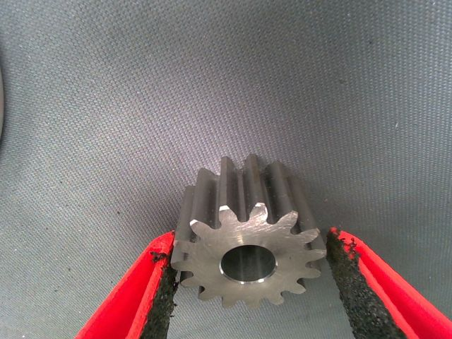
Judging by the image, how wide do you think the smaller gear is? 4.2 cm
